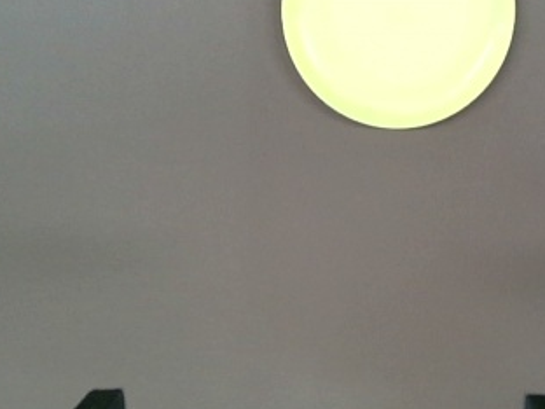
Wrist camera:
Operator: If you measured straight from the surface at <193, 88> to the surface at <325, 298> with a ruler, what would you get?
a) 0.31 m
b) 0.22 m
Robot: b
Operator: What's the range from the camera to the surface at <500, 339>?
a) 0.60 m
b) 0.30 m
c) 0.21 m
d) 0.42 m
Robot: a
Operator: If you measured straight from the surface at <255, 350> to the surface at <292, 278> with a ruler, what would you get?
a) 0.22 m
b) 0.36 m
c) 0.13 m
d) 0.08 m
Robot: d
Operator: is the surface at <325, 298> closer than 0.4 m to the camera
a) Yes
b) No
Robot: b
